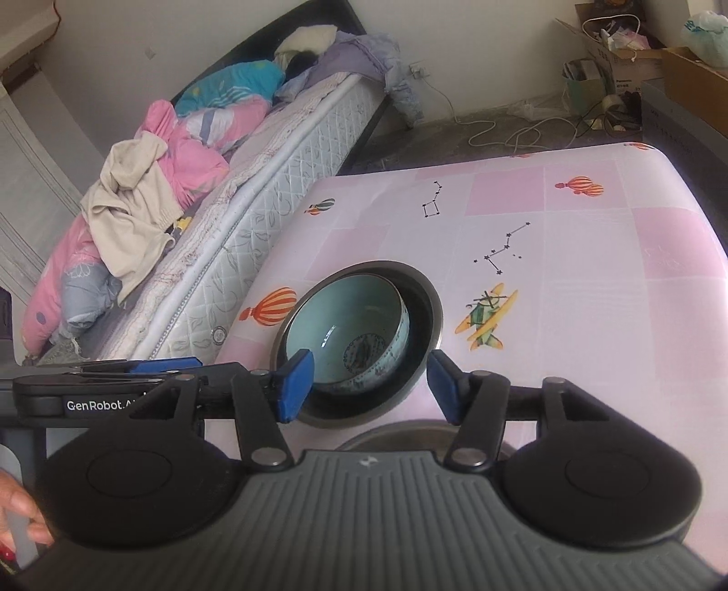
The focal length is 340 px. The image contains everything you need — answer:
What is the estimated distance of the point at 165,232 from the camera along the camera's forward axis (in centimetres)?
80.7

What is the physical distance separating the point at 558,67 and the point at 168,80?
2.476 metres

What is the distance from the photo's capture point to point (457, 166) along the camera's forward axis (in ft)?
1.598

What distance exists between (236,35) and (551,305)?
6.990ft

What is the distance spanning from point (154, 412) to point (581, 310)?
0.988ft

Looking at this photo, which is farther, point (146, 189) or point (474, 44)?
point (474, 44)

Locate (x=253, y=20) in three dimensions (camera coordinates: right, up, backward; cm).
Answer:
(-64.6, 144.6, -142.9)

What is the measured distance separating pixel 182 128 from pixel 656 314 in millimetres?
1208

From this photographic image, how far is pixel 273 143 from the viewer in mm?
889

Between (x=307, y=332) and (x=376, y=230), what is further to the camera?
(x=376, y=230)

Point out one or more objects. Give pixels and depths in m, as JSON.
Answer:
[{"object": "steel bowl", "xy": [396, 437], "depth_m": 0.223}, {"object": "pink patterned table", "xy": [592, 282], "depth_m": 0.262}, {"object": "larger dark bowl", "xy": [423, 318], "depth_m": 0.284}, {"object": "pale teal ceramic bowl", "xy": [351, 337], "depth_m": 0.331}]

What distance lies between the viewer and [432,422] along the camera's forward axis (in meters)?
0.221

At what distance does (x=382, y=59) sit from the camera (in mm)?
1230

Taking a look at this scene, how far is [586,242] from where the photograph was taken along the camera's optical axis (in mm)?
291

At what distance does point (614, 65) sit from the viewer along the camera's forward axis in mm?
824

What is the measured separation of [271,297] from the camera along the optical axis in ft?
1.503

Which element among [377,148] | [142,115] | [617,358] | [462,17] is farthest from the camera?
[142,115]

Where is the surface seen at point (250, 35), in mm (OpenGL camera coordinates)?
(-681, 1392, -1506)
